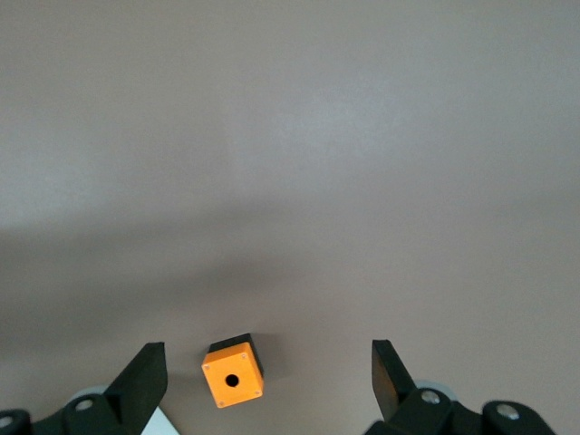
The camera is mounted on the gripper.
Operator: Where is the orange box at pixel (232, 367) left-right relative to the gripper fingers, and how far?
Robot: left: 3.0 in
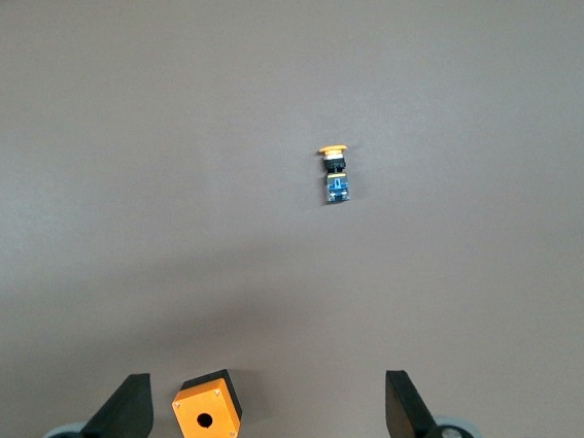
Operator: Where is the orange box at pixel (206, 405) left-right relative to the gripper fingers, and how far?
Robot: left: 4.3 in
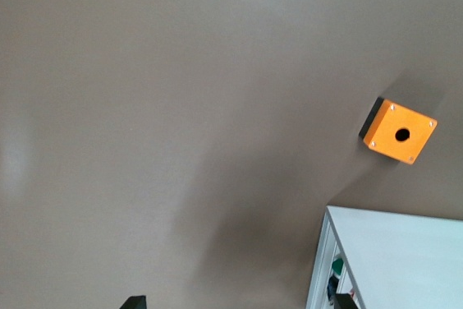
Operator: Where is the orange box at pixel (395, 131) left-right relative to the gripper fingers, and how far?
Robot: right: 8.3 in
